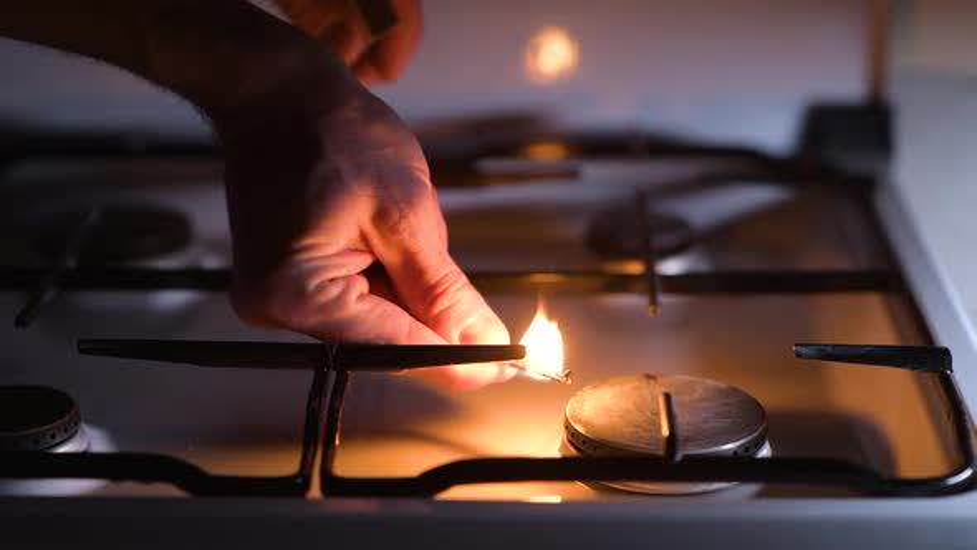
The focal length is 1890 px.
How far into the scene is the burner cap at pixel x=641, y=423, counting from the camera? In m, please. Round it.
It's about 0.69 m away.
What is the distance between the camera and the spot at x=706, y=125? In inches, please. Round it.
Estimated at 38 in.
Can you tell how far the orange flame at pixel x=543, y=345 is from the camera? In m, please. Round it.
Maybe 0.72 m.
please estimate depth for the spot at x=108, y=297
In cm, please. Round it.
83 cm from the camera.
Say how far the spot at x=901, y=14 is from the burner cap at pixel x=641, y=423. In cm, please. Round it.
Approximately 34 cm.
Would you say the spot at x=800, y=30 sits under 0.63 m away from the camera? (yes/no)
No
